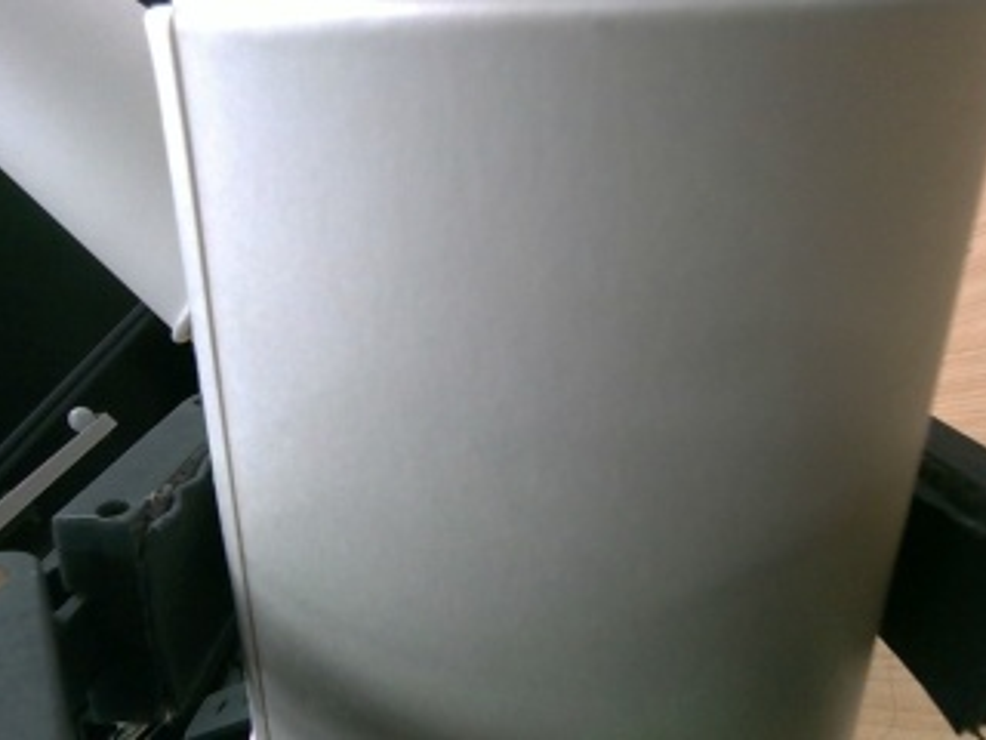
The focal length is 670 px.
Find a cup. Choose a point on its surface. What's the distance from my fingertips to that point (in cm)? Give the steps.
Where the fingertips would meet: pixel (532, 408), depth ≈ 11.2 cm
Cup: pixel (568, 383), depth ≈ 5.2 cm
Ahead = object depth − fingertip depth = 5.2 − 11.2 = -6.0 cm
Right of the fingertips ≈ -0.2 cm
Down from the fingertips ≈ -0.5 cm
Distance = √(ahead² + right² + down²) = √((-6.0)² + (-0.2)² + (-0.5)²) = 6.0 cm
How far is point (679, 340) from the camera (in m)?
0.050
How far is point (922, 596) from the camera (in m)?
0.074
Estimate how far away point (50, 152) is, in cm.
19.7
